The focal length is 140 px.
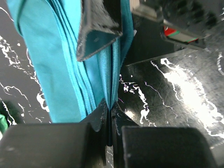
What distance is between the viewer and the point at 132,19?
0.17 m

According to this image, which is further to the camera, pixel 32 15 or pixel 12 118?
pixel 12 118

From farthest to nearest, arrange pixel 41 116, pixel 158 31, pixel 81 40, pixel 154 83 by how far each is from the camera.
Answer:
pixel 41 116 > pixel 154 83 > pixel 158 31 > pixel 81 40

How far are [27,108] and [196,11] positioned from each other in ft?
0.90

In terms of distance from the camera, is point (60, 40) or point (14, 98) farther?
point (14, 98)

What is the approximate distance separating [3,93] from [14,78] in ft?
0.14

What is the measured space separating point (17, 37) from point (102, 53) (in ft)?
0.60

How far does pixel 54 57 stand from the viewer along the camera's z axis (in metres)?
0.19

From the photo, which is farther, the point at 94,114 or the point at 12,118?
the point at 12,118

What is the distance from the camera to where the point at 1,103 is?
26.3 cm

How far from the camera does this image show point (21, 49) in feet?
0.75

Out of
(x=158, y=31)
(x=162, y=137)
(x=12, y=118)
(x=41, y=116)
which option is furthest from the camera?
(x=12, y=118)

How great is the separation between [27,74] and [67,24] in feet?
0.40

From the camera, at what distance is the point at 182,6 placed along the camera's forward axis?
7.6cm

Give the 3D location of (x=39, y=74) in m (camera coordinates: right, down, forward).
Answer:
(-0.104, -0.015, 0.195)

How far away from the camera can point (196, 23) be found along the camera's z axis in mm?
89

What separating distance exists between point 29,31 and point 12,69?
0.10 meters

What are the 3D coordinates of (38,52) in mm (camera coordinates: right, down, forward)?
(-103, -45, 188)

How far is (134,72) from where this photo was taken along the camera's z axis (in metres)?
0.18

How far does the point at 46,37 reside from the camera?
18.5 cm

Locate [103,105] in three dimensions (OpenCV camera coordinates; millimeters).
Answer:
(-8, 17, 116)

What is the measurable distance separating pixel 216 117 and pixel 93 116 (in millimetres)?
151

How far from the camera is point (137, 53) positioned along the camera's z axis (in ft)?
0.52
